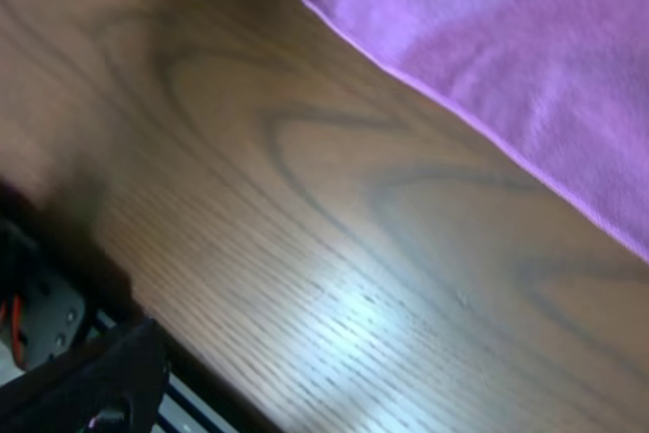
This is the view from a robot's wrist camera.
Along the gripper's own axes, the purple cloth @ x=645, y=25 is offset from the fingertips by 12.7 cm right, 2.7 cm up and 20.3 cm forward.
